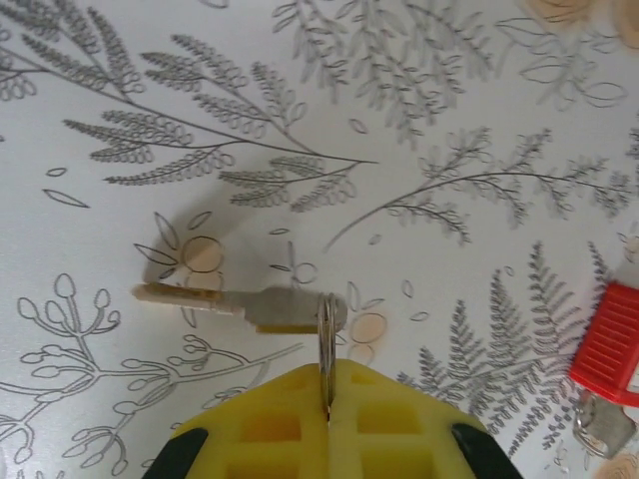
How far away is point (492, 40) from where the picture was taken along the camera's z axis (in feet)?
0.378

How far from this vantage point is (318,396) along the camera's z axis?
7.4cm

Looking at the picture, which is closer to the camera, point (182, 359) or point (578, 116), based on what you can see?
point (182, 359)

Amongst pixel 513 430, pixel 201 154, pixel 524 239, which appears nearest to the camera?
pixel 201 154

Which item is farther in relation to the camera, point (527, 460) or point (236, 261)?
point (527, 460)

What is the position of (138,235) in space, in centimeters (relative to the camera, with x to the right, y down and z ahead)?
(-4.5, -0.1, 9.5)

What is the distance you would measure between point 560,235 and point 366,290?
82mm

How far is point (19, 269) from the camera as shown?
0.088 meters

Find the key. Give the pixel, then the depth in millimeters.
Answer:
(240, 304), 109 millimeters

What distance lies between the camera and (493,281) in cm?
14.1

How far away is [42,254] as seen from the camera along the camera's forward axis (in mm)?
89

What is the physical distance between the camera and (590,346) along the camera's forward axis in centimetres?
16.3

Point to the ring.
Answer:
(326, 344)

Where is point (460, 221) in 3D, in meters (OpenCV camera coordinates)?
(0.046, -0.006, 0.128)

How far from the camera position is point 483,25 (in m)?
0.113

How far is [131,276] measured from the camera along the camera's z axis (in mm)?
97

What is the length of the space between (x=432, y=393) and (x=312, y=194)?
0.090m

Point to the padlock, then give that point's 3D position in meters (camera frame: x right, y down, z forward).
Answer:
(609, 344), at (0.117, 0.043, 0.157)

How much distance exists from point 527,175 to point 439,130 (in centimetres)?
4.0

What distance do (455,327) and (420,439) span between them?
0.279 feet
